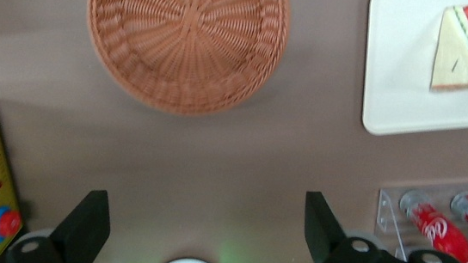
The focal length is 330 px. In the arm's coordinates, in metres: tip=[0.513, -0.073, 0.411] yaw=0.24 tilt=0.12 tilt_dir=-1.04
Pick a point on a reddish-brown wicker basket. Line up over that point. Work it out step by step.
Reddish-brown wicker basket: at (189, 12)
Going straight down, the gripper lands at: (217, 53)
Offset right in the picture ≈ -0.041 m
Offset up in the picture ≈ 0.066 m
Picture right, in the arm's axes = (cos(yaw), sin(yaw)) = (cos(0.24), sin(0.24)) = (0.971, 0.238)
Picture up, in the arm's axes = (-sin(yaw), cos(yaw)) = (-0.238, 0.971)
Move = offset right × picture right + offset up × picture up = -0.041 × (0.971, 0.238) + 0.066 × (-0.238, 0.971) = (-0.056, 0.054) m
Target = tip + move = (0.513, -0.073) + (-0.056, 0.054) = (0.457, -0.019) m
Length of the move = √((-0.056)² + 0.054²) = 0.078 m
Already lined up (within 0.02 m)? 0.078 ≥ 0.02, so no
